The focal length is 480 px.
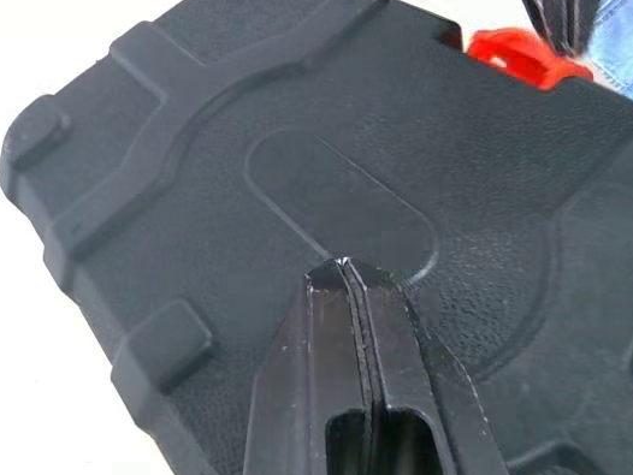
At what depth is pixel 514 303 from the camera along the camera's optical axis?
0.098m

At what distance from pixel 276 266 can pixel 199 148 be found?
0.049 metres

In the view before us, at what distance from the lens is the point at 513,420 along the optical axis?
0.086 meters

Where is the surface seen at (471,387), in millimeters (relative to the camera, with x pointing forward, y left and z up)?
(65, -21, -21)

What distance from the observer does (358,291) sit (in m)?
0.081

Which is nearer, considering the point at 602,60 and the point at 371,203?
the point at 371,203

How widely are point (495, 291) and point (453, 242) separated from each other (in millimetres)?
15

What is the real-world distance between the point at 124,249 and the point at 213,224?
0.086 ft

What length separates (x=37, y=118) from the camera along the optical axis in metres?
0.171

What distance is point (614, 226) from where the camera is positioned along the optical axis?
0.103 m

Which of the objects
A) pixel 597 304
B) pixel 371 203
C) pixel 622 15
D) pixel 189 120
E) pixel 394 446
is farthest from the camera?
pixel 622 15

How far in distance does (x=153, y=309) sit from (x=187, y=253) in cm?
1.7

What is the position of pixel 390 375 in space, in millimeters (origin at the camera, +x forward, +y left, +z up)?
(63, -10, -18)

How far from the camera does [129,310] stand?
117mm

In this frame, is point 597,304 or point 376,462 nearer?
point 376,462

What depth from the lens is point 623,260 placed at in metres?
0.099

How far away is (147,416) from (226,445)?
0.075ft

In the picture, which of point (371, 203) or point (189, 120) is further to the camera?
point (189, 120)

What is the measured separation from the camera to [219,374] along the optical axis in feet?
0.334

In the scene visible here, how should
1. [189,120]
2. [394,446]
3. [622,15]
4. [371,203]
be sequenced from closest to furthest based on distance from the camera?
[394,446] < [371,203] < [189,120] < [622,15]

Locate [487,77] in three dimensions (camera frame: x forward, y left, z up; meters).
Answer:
(0.129, -0.046, 0.043)

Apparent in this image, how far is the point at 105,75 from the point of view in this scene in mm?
179
